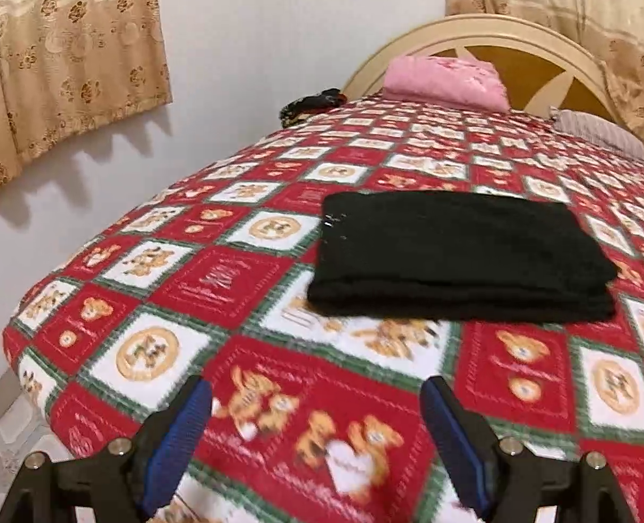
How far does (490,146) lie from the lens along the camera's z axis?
2.253ft

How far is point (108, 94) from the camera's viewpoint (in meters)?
0.897

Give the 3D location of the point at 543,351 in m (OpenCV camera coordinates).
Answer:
(0.167, 0.062, 0.198)

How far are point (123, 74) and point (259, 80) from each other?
998 mm

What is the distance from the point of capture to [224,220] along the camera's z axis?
0.379 metres

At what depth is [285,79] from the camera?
186.4 centimetres

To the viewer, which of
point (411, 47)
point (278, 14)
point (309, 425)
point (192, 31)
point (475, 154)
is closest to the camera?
point (309, 425)

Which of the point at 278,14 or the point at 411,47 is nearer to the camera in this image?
the point at 411,47

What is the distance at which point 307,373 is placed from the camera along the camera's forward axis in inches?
7.86

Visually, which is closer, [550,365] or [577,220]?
[550,365]

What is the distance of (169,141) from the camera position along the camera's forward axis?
1.313m

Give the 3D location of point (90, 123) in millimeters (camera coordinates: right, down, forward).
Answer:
(-806, -513, 874)

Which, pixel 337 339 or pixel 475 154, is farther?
pixel 475 154

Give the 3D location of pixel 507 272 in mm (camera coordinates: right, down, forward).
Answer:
(146, 6, 228)

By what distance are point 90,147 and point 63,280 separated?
3.195ft

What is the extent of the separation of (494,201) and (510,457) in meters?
0.305

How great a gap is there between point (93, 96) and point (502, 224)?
125.6 cm

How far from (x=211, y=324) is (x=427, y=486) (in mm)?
187

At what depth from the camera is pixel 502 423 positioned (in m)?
0.156

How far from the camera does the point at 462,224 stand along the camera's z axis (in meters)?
0.283

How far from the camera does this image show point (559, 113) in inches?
46.95

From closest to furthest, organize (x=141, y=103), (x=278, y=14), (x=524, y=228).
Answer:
1. (x=524, y=228)
2. (x=141, y=103)
3. (x=278, y=14)

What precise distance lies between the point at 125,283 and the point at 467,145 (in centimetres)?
73.9
